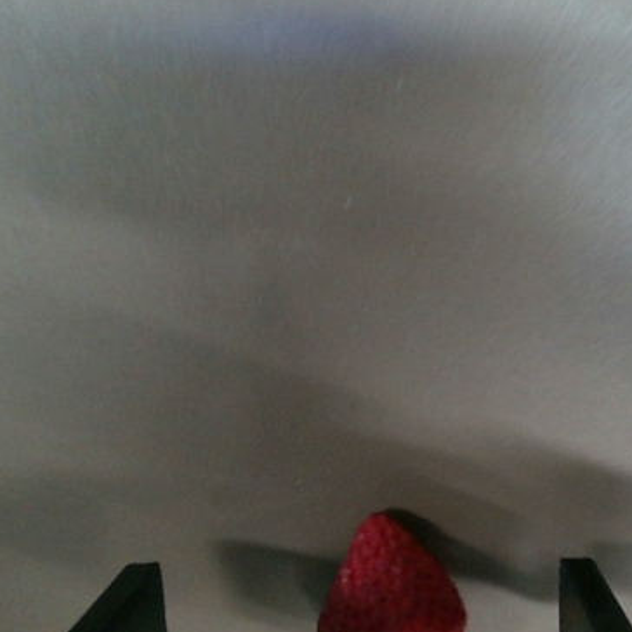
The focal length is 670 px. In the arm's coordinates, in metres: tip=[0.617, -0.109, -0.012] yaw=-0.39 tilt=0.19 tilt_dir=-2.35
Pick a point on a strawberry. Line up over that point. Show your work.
Strawberry: at (393, 615)
Where the gripper would land: (362, 571)
Gap right in the picture ≈ 0.010 m
Gap up in the picture ≈ 0.008 m (measured parallel to the ground, though from here the point appears below the landing spot)
Picture right, in the arm's axes = (cos(yaw), sin(yaw)) = (cos(-0.39), sin(-0.39)) = (0.925, -0.380)
Picture up, in the arm's axes = (-sin(yaw), cos(yaw)) = (0.380, 0.925)
Move = gap right × picture right + gap up × picture up = 0.010 × (0.925, -0.380) + 0.008 × (0.380, 0.925) = (0.012, 0.004) m
Goal = tip + move = (0.617, -0.109) + (0.012, 0.004) = (0.629, -0.105) m
Distance to move = √(0.012² + 0.004²) = 0.013 m
Lined up before the move (within 0.02 m)? 0.013 < 0.02, so yes
